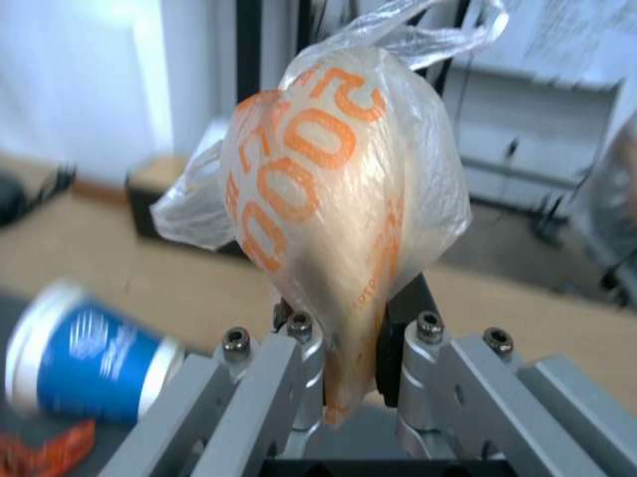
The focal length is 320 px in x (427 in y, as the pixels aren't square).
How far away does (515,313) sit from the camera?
0.514 m

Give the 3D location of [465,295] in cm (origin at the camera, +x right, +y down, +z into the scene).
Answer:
(23.8, 7.0, 52.8)

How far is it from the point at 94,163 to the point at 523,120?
253.6 centimetres

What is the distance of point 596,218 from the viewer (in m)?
1.409

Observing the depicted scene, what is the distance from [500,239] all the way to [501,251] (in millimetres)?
139

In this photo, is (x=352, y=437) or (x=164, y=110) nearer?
(x=352, y=437)

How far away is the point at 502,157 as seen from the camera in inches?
93.90

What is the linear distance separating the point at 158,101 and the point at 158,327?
27.5 cm

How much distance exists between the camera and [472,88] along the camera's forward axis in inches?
88.08

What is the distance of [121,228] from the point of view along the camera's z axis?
0.527 metres

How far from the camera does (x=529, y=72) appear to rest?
1965mm

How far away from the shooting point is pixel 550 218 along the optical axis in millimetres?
2460

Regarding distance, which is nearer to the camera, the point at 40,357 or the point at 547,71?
the point at 40,357

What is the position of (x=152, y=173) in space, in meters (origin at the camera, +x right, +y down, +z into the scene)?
(-0.258, -0.075, 0.497)

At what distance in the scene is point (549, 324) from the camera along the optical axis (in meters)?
0.507

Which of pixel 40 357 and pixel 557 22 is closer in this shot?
pixel 40 357

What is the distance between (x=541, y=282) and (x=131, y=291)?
2.278 metres
